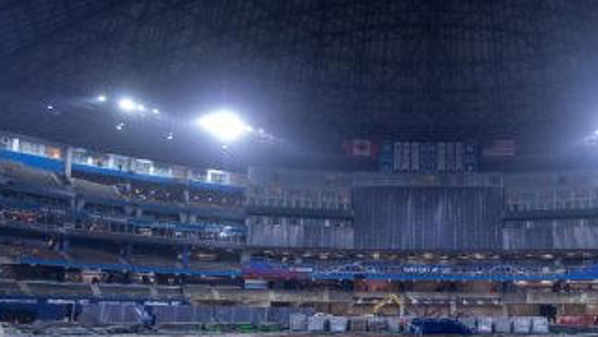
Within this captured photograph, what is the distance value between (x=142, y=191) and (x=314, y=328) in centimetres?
3319

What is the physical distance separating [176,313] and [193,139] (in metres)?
24.7

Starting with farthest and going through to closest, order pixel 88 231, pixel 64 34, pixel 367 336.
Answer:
pixel 88 231, pixel 64 34, pixel 367 336

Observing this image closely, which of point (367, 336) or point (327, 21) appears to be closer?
point (367, 336)

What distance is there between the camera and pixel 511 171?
64605 mm

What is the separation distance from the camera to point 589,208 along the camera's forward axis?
58960mm

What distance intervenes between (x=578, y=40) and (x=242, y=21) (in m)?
27.9

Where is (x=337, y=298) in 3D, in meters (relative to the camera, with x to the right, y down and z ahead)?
(5.01, 15.63, 62.23)

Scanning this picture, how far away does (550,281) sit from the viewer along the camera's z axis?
57.5 m

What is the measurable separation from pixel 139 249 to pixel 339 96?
28470 mm

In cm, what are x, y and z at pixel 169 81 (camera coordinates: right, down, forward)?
(-1024, -705, 5221)

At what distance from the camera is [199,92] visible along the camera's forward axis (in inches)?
2132

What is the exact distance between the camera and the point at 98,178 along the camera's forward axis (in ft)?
220

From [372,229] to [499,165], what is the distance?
18344 mm

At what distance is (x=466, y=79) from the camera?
2071 inches

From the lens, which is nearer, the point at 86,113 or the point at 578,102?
the point at 578,102

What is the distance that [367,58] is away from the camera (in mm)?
51594

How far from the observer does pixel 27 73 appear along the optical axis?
51393 millimetres

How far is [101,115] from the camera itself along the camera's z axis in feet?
204

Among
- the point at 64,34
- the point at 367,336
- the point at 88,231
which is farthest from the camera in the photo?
the point at 88,231

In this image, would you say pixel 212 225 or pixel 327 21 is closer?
pixel 327 21

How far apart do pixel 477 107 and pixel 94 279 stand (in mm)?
43334

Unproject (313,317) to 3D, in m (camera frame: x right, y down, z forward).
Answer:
(1.51, 12.58, 44.02)
